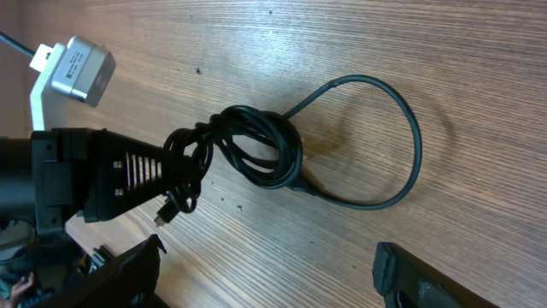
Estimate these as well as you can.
Input: The surface at (x=63, y=178) vs the surface at (x=173, y=120): is the first one farther from the camera? True or false?
Output: false
Input: How much distance separates the camera from the surface at (x=202, y=97) (centimetres)? No need to be exact.
Output: 36 centimeters
Input: How long would a straight line from the surface at (x=401, y=160) to the surface at (x=63, y=178) be (centimetres)? No need to be exact.
Output: 25 centimeters
Input: So how far away from us is the surface at (x=425, y=77) in this picture (centimetres)? No need to be exact.
Output: 23 centimeters
Input: How far is the surface at (x=401, y=160) from where the picture was taken (centimetres)? No need to be exact.
Output: 24 centimeters
Input: Need the closer of the surface at (x=275, y=29) and the surface at (x=113, y=160) to the camera.
Output: the surface at (x=113, y=160)
Input: What's the straight distance from the surface at (x=202, y=97) over to the surface at (x=113, y=160) (centimetres)? No need to be exact.
Output: 18 centimeters
